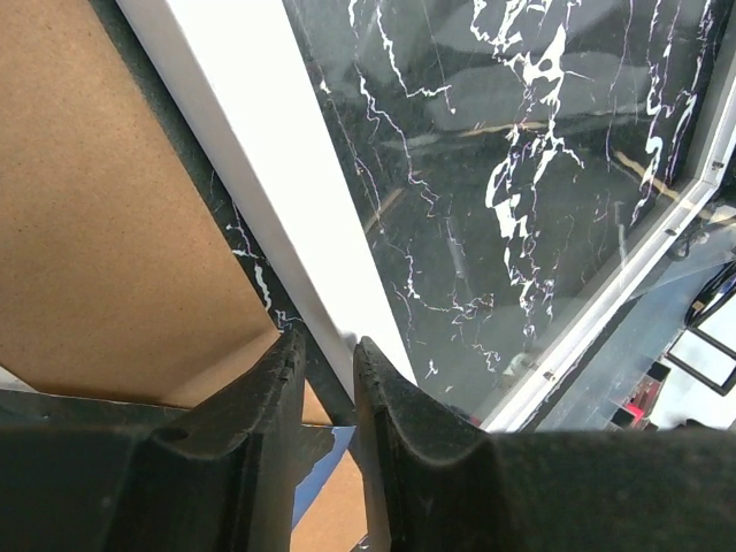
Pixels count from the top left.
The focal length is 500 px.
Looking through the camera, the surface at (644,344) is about 712 millimeters away.
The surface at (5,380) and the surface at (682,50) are 355 millimeters apart.
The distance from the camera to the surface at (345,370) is 178 millimeters.
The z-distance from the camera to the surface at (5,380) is 101 millimeters.
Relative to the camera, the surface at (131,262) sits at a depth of 111 millimeters.
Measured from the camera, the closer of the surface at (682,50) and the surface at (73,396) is the surface at (73,396).
